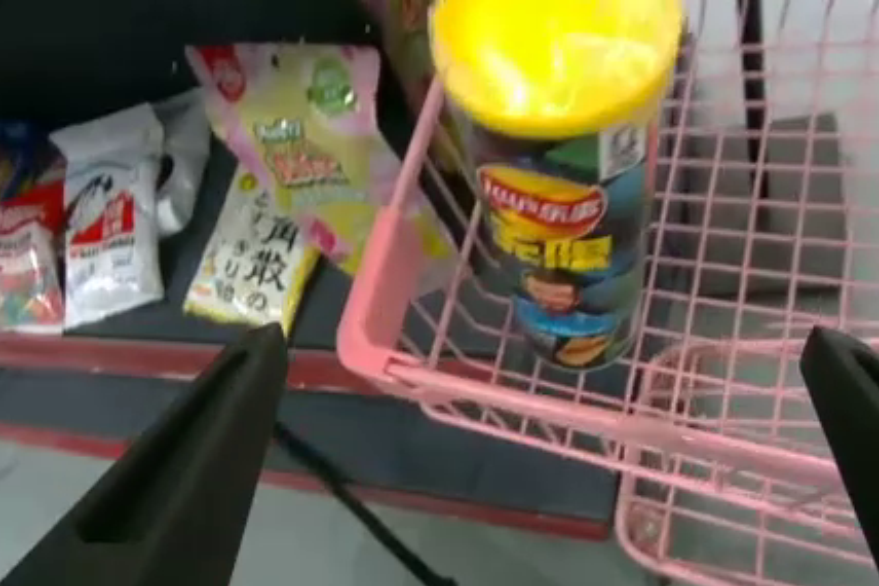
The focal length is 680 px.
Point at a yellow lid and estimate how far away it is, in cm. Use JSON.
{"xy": [555, 64], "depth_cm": 17.6}
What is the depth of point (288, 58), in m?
0.42
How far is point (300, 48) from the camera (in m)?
0.41
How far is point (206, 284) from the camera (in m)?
0.62
